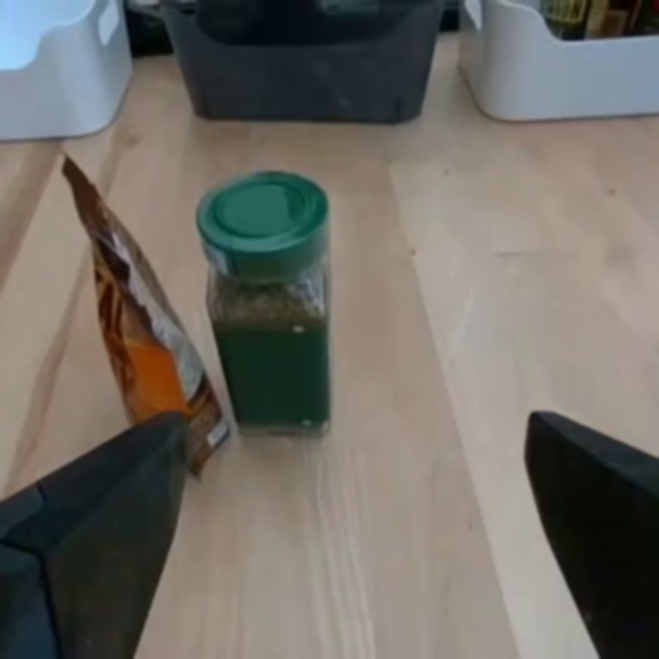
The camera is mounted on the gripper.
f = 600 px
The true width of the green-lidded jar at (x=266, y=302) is 4.3 cm.
